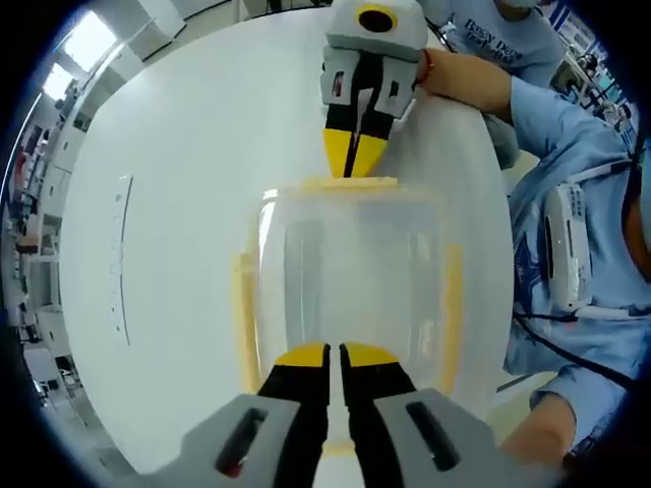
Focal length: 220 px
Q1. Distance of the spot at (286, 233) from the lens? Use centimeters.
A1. roughly 21.2 centimeters

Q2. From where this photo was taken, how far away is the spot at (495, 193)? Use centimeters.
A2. roughly 20.4 centimeters

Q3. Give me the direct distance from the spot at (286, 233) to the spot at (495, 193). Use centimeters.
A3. roughly 25.6 centimeters

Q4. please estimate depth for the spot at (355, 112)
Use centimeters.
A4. roughly 14.0 centimeters

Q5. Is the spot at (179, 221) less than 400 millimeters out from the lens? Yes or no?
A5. yes

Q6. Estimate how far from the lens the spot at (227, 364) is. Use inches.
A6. roughly 7.9 inches

